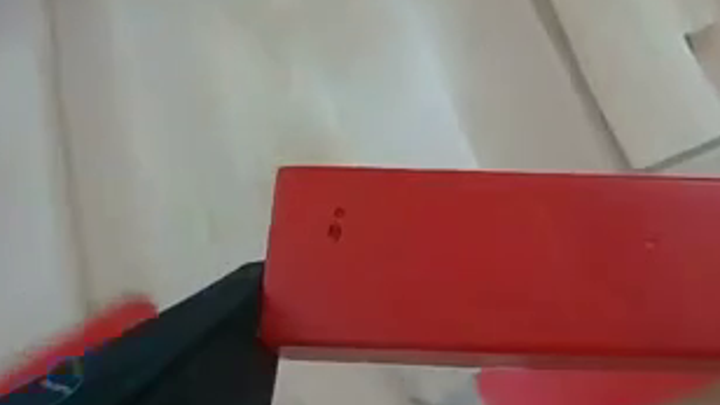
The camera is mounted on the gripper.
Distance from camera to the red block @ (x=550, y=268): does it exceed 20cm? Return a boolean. false
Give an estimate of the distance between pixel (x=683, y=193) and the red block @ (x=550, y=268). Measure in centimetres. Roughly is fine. 2cm
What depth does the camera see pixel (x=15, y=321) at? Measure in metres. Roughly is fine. 0.33m
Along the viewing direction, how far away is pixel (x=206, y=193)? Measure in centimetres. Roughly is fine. 32cm
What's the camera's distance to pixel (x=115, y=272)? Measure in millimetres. 323mm
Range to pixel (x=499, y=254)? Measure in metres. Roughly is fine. 0.09m
